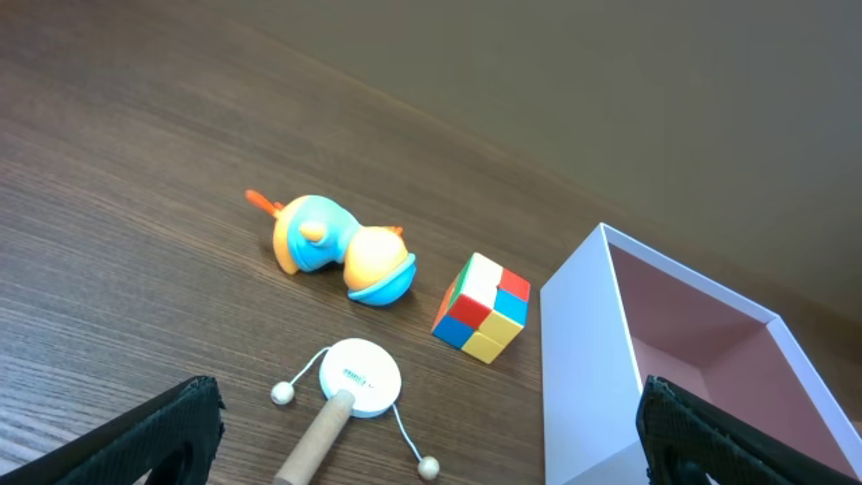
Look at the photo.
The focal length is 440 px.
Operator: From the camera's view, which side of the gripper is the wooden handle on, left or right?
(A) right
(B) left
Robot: B
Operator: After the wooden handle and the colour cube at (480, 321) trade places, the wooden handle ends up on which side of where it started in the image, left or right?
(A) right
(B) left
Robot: A
